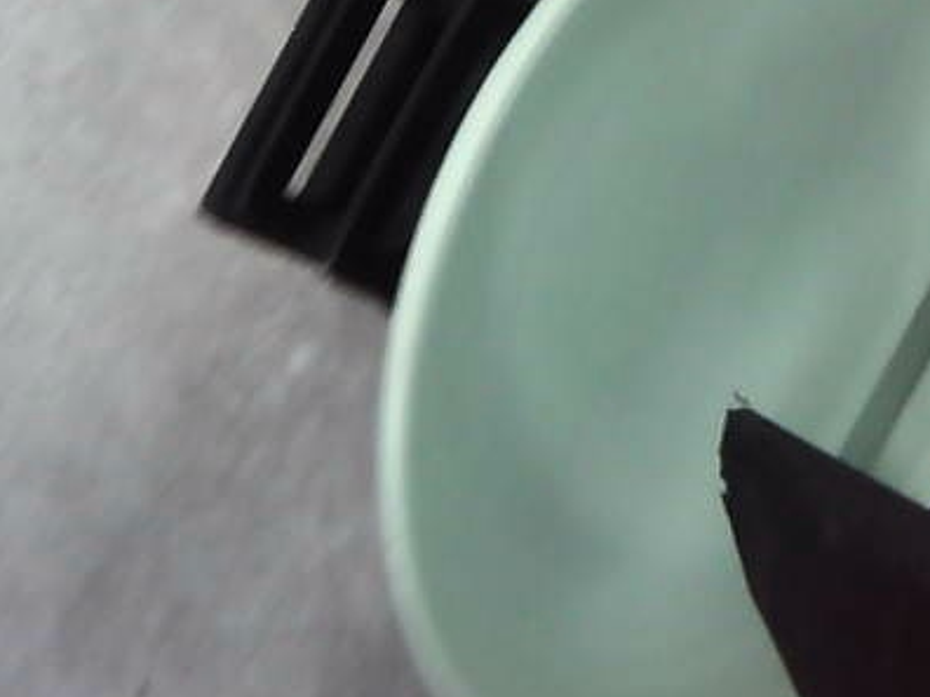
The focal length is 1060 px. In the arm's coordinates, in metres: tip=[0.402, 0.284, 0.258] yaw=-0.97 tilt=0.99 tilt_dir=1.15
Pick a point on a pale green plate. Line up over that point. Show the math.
Pale green plate: pixel (717, 167)
Spot straight below the gripper: (861, 581)
Gap right in the picture ≈ 0.018 m, ignoring height (the point only appears left of the landing spot because of the viewpoint)
Gap up in the picture ≈ 0.067 m
Picture right, in the arm's axes = (cos(yaw), sin(yaw)) = (cos(-0.97), sin(-0.97)) = (0.565, -0.825)
Picture up, in the arm's axes = (-sin(yaw), cos(yaw)) = (0.825, 0.565)
Move = gap right · picture right + gap up · picture up = 0.018 · (0.565, -0.825) + 0.067 · (0.825, 0.565) = (0.065, 0.023) m
Goal = tip + move = (0.402, 0.284) + (0.065, 0.023) = (0.467, 0.307) m
Distance to move = √(0.065² + 0.023²) = 0.069 m
Already lined up (within 0.02 m)? 0.069 ≥ 0.02, so no
